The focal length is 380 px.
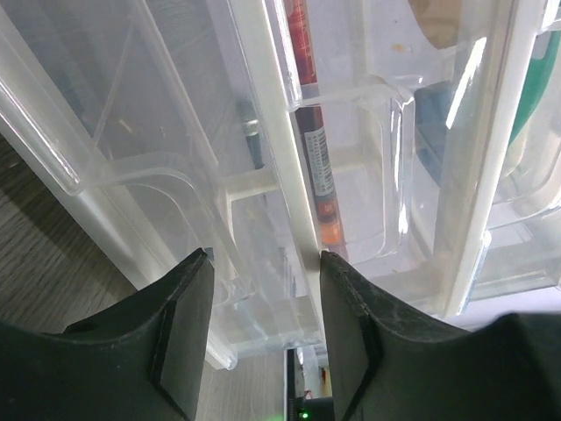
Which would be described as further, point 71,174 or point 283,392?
point 283,392

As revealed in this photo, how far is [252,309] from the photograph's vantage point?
19.3 cm

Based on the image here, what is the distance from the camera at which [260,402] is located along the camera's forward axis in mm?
342

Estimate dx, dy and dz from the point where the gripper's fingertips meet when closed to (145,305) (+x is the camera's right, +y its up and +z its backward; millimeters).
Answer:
(-24, -4, 62)

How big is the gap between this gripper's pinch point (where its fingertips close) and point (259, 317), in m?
0.062

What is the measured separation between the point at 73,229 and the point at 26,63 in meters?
0.059

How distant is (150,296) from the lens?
0.306ft

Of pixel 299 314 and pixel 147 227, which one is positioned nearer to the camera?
pixel 147 227

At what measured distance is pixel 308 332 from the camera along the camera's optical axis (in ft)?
0.683

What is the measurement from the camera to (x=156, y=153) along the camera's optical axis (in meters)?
0.133

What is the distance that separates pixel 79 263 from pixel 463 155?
14.0cm

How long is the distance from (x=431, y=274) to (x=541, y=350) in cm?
15.6

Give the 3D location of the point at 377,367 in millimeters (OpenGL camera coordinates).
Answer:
(17, -28, -67)

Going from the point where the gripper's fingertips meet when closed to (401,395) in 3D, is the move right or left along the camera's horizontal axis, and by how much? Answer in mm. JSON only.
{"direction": "right", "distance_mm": 27}

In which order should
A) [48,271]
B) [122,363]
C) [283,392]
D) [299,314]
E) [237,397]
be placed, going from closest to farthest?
[122,363] < [48,271] < [299,314] < [237,397] < [283,392]

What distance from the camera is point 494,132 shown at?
110mm

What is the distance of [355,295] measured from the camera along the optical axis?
0.316 feet

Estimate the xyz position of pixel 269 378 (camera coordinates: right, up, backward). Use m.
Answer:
(-0.012, -0.176, -0.395)

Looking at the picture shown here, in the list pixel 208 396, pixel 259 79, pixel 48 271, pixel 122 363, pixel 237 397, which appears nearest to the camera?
pixel 122 363

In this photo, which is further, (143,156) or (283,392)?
(283,392)

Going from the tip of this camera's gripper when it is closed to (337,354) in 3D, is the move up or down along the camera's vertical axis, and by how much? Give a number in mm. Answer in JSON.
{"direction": "down", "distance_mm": 22}

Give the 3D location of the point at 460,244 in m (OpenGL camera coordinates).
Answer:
(0.070, -0.013, -0.149)

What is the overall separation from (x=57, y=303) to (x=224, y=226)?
0.212 ft

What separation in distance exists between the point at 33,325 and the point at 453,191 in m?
0.146

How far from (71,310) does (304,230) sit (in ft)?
0.280

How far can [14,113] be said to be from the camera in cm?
10.3

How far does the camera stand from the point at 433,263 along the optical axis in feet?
0.578
